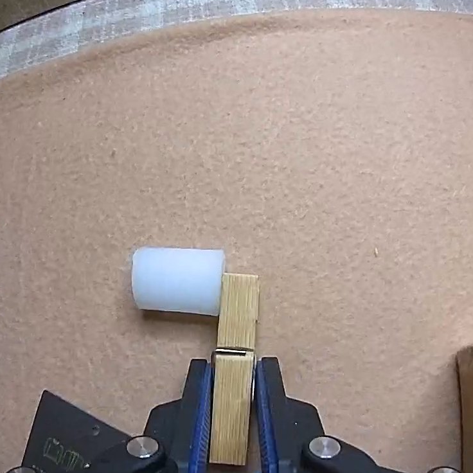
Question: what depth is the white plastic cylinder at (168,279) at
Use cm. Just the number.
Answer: 12.2

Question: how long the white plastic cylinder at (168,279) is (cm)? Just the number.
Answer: 2.8

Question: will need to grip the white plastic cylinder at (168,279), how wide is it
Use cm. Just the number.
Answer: 2.0

